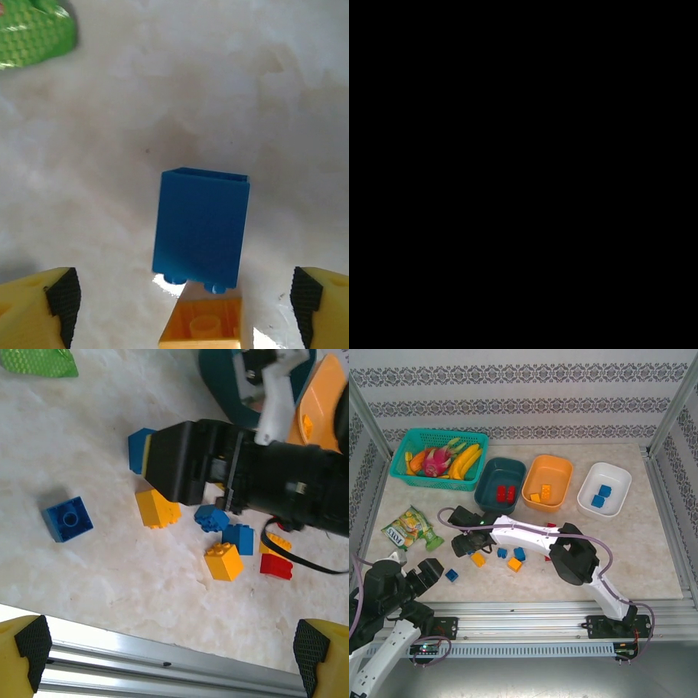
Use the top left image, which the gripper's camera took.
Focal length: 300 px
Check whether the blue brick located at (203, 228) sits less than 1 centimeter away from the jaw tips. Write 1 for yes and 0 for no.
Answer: 0
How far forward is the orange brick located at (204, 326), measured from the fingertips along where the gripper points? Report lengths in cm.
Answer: 1.2
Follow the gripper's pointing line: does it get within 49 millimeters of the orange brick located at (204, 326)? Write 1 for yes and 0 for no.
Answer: 1
